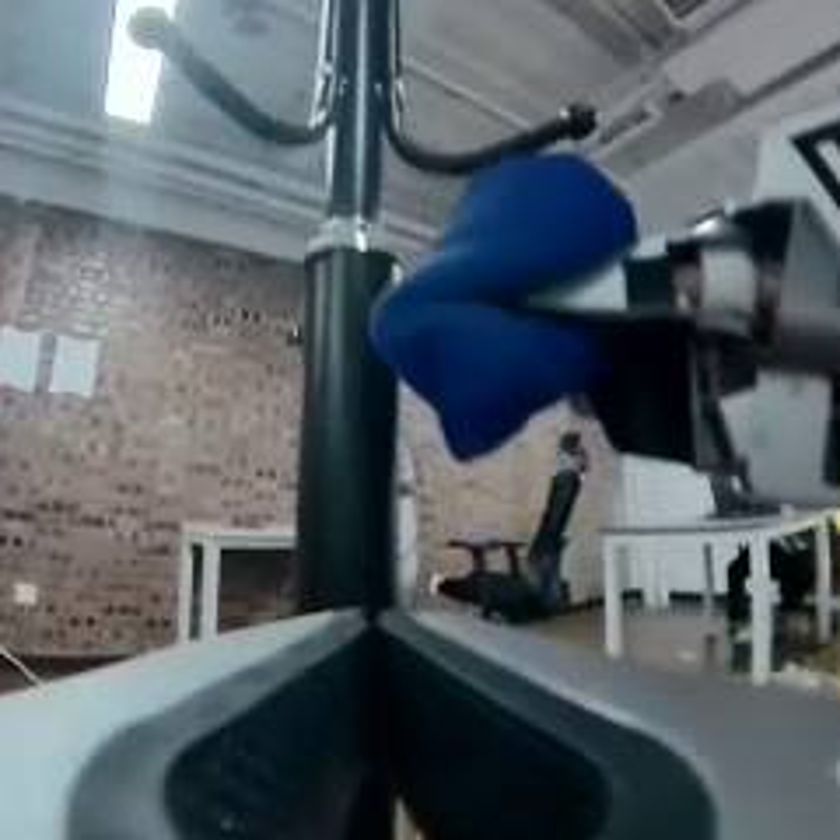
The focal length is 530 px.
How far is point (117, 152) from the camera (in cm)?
227.2
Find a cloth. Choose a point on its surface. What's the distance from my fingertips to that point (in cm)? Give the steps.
Where the fingertips would meet: pixel (385, 598), depth ~ 11.0 cm
Cloth: pixel (498, 306), depth ~ 18.8 cm
Ahead = object depth - fingertip depth = 18.8 - 11.0 = 7.8 cm
Right of the fingertips ~ 4.7 cm
Down from the fingertips ~ -7.2 cm
Total distance = sqrt(ahead**2 + right**2 + down**2) = sqrt(7.8**2 + 4.7**2 + (-7.2)**2) = 11.6 cm
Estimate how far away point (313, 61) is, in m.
2.220
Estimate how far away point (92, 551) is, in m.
2.079
